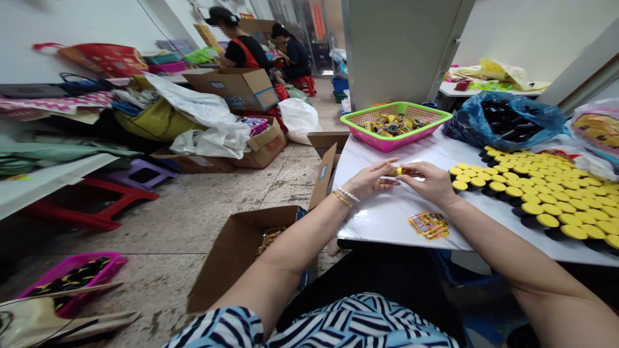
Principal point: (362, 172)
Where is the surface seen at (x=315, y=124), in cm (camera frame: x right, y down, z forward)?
(-49.2, -66.1, 162.9)

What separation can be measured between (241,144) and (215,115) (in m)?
0.367

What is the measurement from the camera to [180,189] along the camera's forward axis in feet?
4.641

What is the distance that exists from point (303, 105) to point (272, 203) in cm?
131.9

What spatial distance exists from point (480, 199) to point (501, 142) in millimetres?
245

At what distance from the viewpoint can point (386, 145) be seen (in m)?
0.492

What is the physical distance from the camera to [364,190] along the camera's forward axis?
1.100 ft

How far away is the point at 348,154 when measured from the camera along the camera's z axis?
52.3 cm

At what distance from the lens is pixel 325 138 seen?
1.008 meters

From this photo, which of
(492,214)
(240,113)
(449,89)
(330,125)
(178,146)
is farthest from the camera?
(330,125)

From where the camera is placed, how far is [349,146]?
1.826 feet

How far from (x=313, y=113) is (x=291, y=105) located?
0.231 meters

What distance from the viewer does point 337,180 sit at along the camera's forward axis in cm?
43.3

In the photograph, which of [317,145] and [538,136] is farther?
[317,145]

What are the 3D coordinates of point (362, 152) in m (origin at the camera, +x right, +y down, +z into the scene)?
(-0.003, -0.090, 0.527)

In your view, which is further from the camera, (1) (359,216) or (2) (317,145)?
(2) (317,145)

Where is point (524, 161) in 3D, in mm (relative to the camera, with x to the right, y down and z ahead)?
(452, -41, 439)

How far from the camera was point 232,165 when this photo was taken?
1409mm

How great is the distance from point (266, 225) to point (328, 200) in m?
0.644

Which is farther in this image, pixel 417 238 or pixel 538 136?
pixel 538 136

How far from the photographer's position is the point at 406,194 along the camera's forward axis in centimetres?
39.4

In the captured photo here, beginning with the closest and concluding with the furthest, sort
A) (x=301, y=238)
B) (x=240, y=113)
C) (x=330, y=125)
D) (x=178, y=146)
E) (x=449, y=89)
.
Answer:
1. (x=301, y=238)
2. (x=449, y=89)
3. (x=178, y=146)
4. (x=240, y=113)
5. (x=330, y=125)

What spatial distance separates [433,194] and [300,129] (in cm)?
157.1
